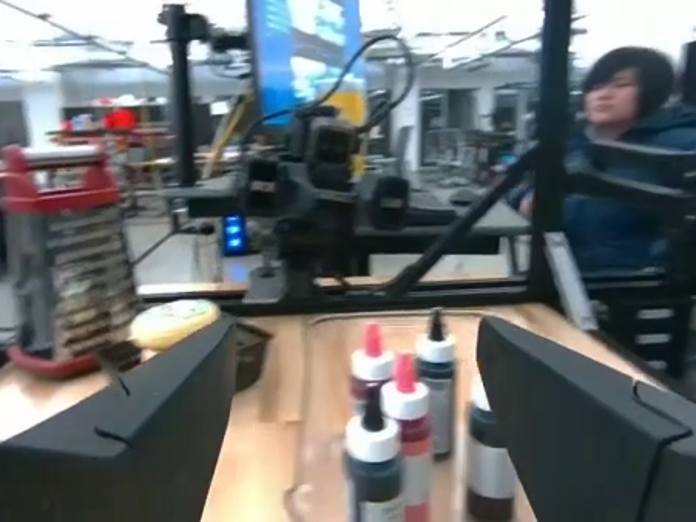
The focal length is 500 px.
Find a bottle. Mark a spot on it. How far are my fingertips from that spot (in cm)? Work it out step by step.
Where the fingertips would meet: at (361, 336), depth: about 11.0 cm
Bottle: at (435, 343), depth: about 38.6 cm
Ahead = object depth - fingertip depth = 38.6 - 11.0 = 27.6 cm
Right of the fingertips: about 8.4 cm
Down from the fingertips: about 5.4 cm
Distance = sqrt(ahead^2 + right^2 + down^2) = sqrt(27.6^2 + 8.4^2 + 5.4^2) = 29.4 cm
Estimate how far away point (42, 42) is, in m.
4.57
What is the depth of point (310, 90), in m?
1.17
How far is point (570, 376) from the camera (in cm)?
7.6
